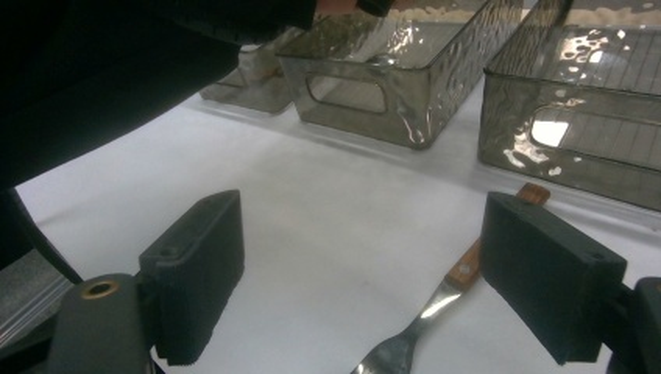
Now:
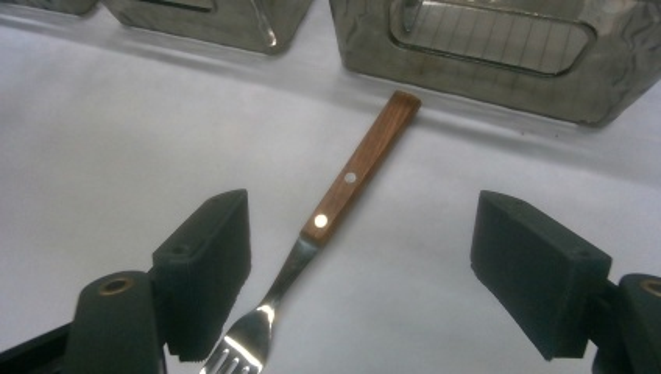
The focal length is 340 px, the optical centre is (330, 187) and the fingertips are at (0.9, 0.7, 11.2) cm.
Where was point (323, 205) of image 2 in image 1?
[465, 258]
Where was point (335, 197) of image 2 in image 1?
[477, 254]
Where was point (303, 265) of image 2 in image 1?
[444, 306]
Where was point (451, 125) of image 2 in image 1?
[580, 216]
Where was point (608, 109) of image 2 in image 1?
out of view
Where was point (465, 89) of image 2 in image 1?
[591, 186]
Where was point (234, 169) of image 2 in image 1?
[383, 225]
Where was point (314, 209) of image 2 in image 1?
[454, 264]
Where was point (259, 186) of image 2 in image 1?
[403, 241]
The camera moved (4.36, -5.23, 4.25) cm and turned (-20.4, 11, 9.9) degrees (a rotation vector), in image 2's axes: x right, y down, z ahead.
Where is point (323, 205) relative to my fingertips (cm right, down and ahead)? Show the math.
Match in image 1: (465, 258)
Lens distortion: small
With the camera's turn undone = (465, 258) rotated by (20.4, -11, -9.9) degrees = (393, 118)
Disparity in y = 118 - 205 = -87 px
Pixels from centre = 118 - 187 = -69 px
Depth = (focal length × move down - pixels from centre × move ahead) / disparity = (340 × (-5.23) - (-69) × 4.25) / (-87) = (-1778.2 - (-293.25)) / (-87) = -1484.95 / (-87) = 17.1 cm
Right of the camera = (x - centre x) × depth / focal length = (323 - 330) × 17.1 / 340 = -0.4 cm
Down from the camera = (y - centre y) × depth / focal length = (205 - 187) × 17.1 / 340 = 0.9 cm
From the fingertips = (right, down, depth) - fingertips = (-0.4, 0.9, 17.1) - (0.9, 0.7, 11.2) = (-1.3, 0.2, 5.9) cm
Is that point where the fingertips would close? no
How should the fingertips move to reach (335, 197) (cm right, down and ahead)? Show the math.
Match in image 1: (477, 254)
Lens distortion: small
With the camera's turn undone = (477, 254) rotated by (20.4, -11, -9.9) degrees = (403, 112)
Disparity in y = 112 - 197 = -85 px
Pixels from centre = 112 - 187 = -75 px
Depth = (focal length × move down - pixels from centre × move ahead) / disparity = (340 × (-5.23) - (-75) × 4.25) / (-85) = (-1778.2 - (-318.75)) / (-85) = -1459.45 / (-85) = 17.2 cm
Right of the camera = (x - centre x) × depth / focal length = (335 - 330) × 17.2 / 340 = 0.3 cm
Down from the camera = (y - centre y) × depth / focal length = (197 - 187) × 17.2 / 340 = 0.5 cm
From the fingertips = (right, down, depth) - fingertips = (0.3, 0.5, 17.2) - (0.9, 0.7, 11.2) = (-0.6, -0.2, 6.0) cm
Is that point where the fingertips would close? no
